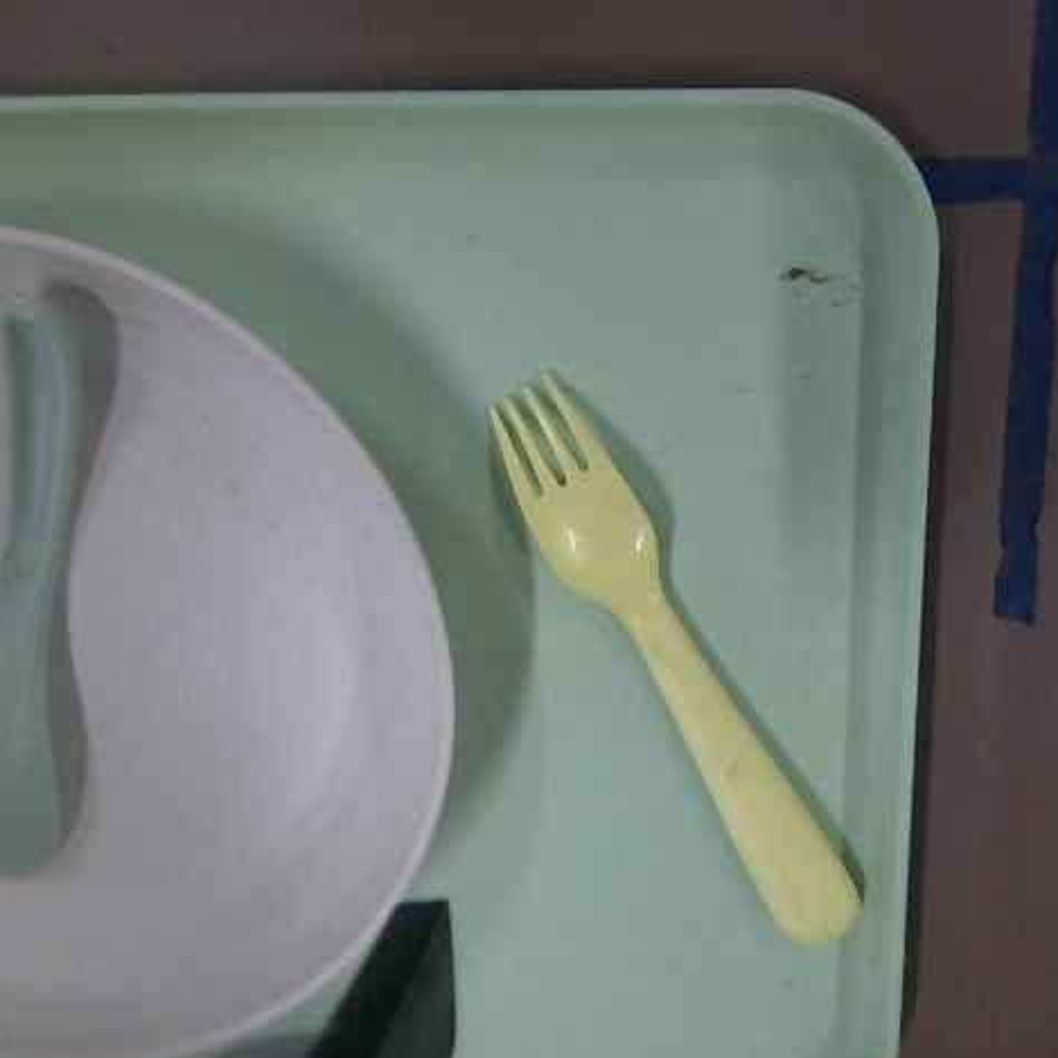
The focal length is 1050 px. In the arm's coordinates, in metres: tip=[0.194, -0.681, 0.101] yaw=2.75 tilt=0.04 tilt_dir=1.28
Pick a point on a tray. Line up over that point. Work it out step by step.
Tray: pixel (716, 258)
Spot straight below the gripper: (738, 723)
Error right in the picture ≈ -0.002 m
Error up in the picture ≈ 0.110 m
Picture right, in the arm's axes = (cos(yaw), sin(yaw)) = (cos(2.75), sin(2.75)) = (-0.924, 0.382)
Picture up, in the arm's axes = (-sin(yaw), cos(yaw)) = (-0.382, -0.924)
Move = error right * picture right + error up * picture up = -0.002 * (-0.924, 0.382) + 0.110 * (-0.382, -0.924) = (-0.040, -0.102) m
Goal = tip + move = (0.194, -0.681) + (-0.040, -0.102) = (0.154, -0.783) m
Length of the move = sqrt((-0.040)^2 + (-0.102)^2) = 0.110 m
Lined up already (within 0.02 m)? 0.110 >= 0.02, so no
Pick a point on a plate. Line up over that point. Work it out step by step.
Plate: pixel (249, 686)
Spot straight below the gripper: (738, 723)
Error right in the picture ≈ -0.118 m
Error up in the picture ≈ 0.013 m
Picture right, in the arm's axes = (cos(yaw), sin(yaw)) = (cos(2.75), sin(2.75)) = (-0.924, 0.382)
Picture up, in the arm's axes = (-sin(yaw), cos(yaw)) = (-0.382, -0.924)
Move = error right * picture right + error up * picture up = -0.118 * (-0.924, 0.382) + 0.013 * (-0.382, -0.924) = (0.104, -0.057) m
Goal = tip + move = (0.194, -0.681) + (0.104, -0.057) = (0.298, -0.738) m
Length of the move = sqrt(0.104^2 + (-0.057)^2) = 0.119 m
Lined up already (within 0.02 m)? 0.119 >= 0.02, so no
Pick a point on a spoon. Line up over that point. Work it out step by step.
Spoon: pixel (10, 768)
Spot straight below the gripper: (738, 723)
Error right in the picture ≈ -0.176 m
Error up in the picture ≈ -0.004 m
Picture right, in the arm's axes = (cos(yaw), sin(yaw)) = (cos(2.75), sin(2.75)) = (-0.924, 0.382)
Picture up, in the arm's axes = (-sin(yaw), cos(yaw)) = (-0.382, -0.924)
Move = error right * picture right + error up * picture up = -0.176 * (-0.924, 0.382) + (-0.004) * (-0.382, -0.924) = (0.164, -0.064) m
Goal = tip + move = (0.194, -0.681) + (0.164, -0.064) = (0.358, -0.745) m
Length of the move = sqrt(0.164^2 + (-0.064)^2) = 0.176 m
Lined up already (within 0.02 m)? 0.176 >= 0.02, so no
